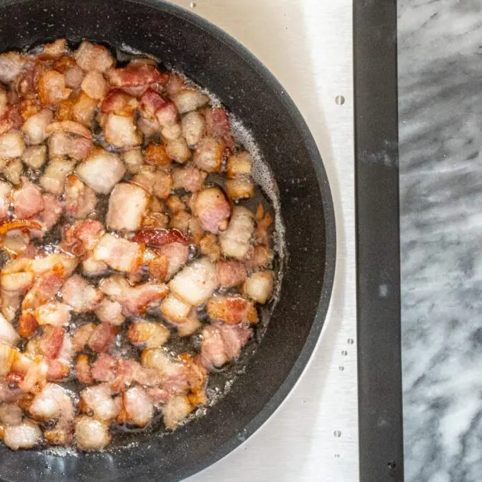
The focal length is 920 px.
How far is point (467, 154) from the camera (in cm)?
56.8
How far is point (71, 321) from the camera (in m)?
0.489
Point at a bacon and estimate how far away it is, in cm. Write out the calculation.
Position in the image: (159, 237)
Endpoints: (131, 236), (185, 237)
Size in the image = sqrt((185 - 131)**2 + (237 - 236)**2) = 54 px
True size ~ 2.9 cm
Depth = focal length * true size / size in the image = 920 * 2.9 / 54 = 49.4 cm
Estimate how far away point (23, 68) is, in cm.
48.7
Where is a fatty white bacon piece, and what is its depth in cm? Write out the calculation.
Position in the image: (133, 294)
Endpoints: (99, 287), (162, 298)
Size in the image = sqrt((162 - 99)**2 + (298 - 287)**2) = 64 px
True size ~ 3.4 cm
Depth = focal length * true size / size in the image = 920 * 3.4 / 64 = 48.9 cm
